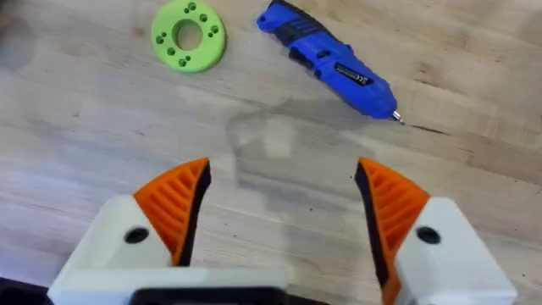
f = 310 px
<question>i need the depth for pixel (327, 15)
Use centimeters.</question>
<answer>41.8</answer>
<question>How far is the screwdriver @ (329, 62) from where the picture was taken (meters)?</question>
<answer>0.388</answer>
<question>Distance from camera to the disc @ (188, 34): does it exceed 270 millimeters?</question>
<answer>Yes</answer>
